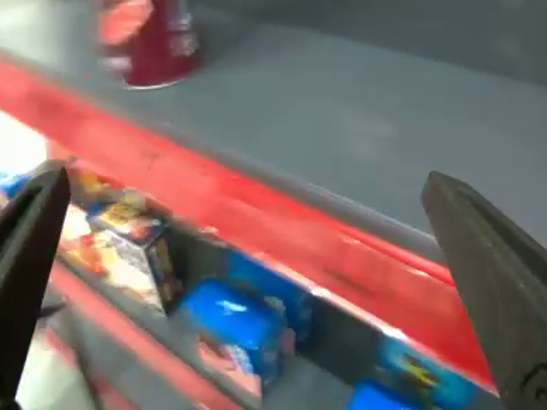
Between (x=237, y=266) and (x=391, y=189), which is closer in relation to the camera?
(x=391, y=189)

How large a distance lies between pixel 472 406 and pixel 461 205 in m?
0.531

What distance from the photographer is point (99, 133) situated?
29.0 cm

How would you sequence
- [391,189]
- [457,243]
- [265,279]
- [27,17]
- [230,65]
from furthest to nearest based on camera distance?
[265,279], [27,17], [230,65], [391,189], [457,243]

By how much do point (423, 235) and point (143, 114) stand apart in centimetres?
17.4

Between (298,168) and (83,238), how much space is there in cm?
48.7

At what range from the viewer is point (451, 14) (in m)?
0.339

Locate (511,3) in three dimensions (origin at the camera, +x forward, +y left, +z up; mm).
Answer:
(343, -165, 142)

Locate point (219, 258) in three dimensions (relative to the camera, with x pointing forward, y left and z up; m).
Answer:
(0.702, 0.084, -0.082)

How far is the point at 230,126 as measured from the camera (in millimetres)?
265

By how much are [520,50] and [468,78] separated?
4.6 centimetres

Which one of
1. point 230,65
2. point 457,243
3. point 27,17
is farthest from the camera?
point 27,17

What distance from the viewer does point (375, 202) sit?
8.71 inches

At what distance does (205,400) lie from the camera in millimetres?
604

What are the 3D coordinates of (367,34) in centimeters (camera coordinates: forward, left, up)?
(32.8, -6.4, 11.8)

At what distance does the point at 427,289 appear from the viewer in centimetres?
20.1

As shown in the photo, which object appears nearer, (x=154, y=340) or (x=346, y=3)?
(x=346, y=3)

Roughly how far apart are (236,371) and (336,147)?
382 mm

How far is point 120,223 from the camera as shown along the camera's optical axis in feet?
1.834

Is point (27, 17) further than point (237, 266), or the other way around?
point (237, 266)

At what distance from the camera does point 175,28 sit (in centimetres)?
27.6

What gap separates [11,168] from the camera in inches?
29.30

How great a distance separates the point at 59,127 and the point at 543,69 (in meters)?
0.310
